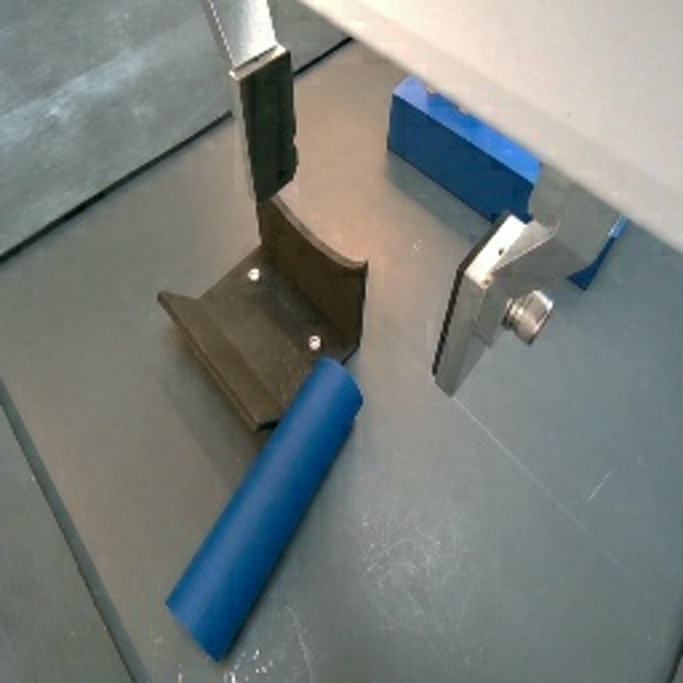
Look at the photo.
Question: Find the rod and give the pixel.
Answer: column 268, row 502

